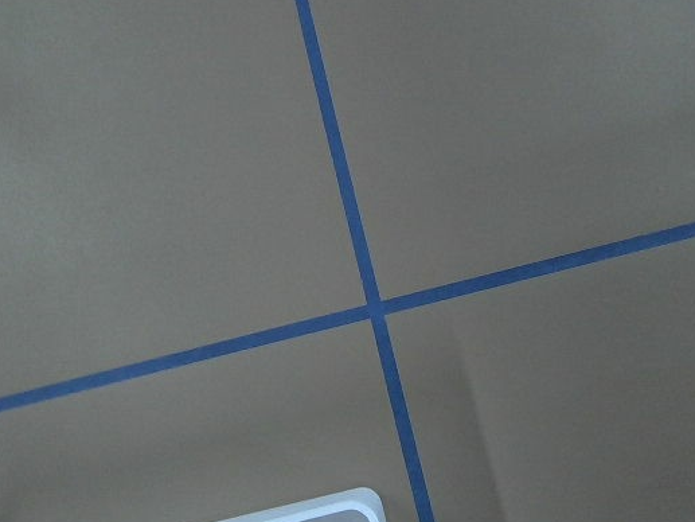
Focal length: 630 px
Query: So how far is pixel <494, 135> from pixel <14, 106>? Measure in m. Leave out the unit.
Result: 0.368
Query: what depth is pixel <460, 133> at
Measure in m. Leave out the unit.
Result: 0.446
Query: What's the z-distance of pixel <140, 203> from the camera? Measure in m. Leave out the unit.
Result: 0.468
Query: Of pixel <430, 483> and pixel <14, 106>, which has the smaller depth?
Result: pixel <430, 483>
